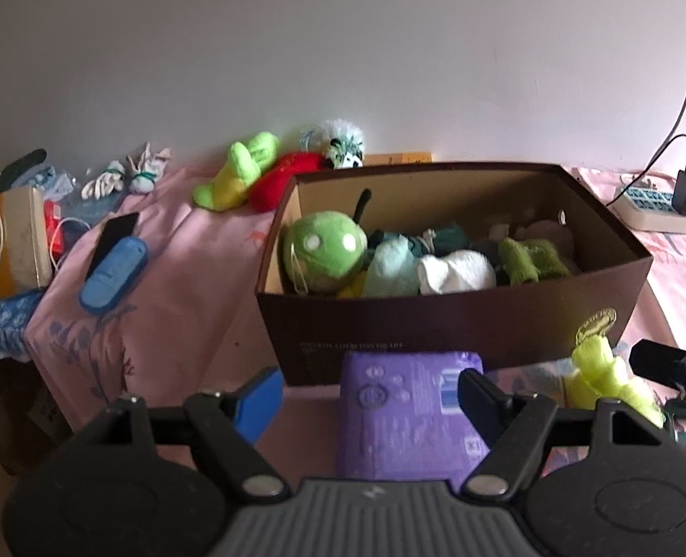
depth of the spot at pixel (538, 114) (mm)	600
depth of the spot at pixel (189, 423) (mm)	88
depth of the spot at pixel (622, 335) (mm)	294
depth of the spot at pixel (175, 260) (mm)	522
depth of the spot at pixel (645, 318) (mm)	326
